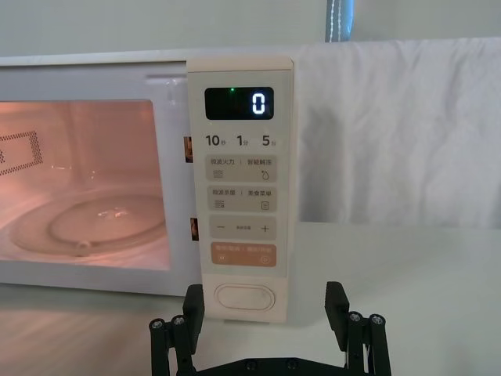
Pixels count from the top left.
(1) How far back from the lens is the button in inches?
Solution: 11.6 inches.
(2) How far off is the control panel from whoever took this picture in inches?
Solution: 10.2 inches.
(3) Work out how long the orange key is. [inches]
Solution: 2.3 inches.
